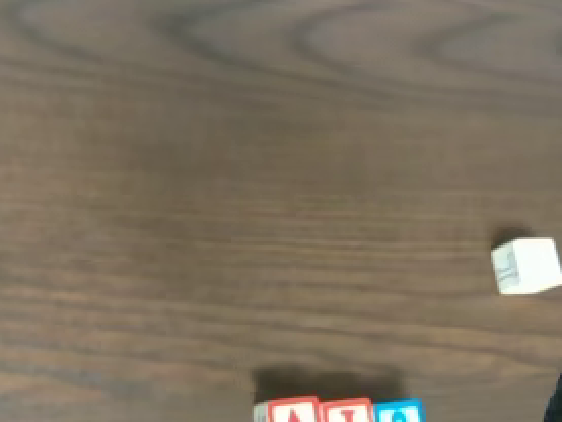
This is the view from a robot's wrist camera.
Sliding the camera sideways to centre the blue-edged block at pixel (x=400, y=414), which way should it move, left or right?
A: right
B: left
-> A
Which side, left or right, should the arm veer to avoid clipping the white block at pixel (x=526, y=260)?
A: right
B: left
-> B
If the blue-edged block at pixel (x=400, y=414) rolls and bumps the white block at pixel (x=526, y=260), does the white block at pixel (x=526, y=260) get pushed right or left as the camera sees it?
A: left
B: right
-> B
